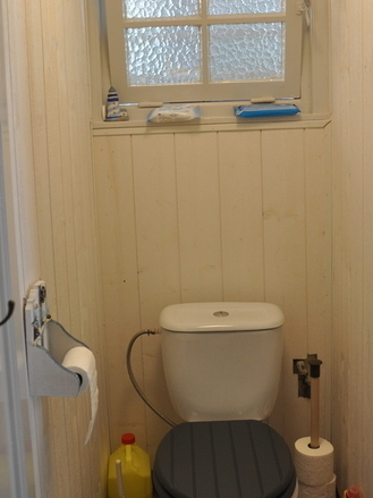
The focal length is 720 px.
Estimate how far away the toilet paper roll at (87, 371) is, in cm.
145.6
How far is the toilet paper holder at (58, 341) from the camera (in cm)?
143.1
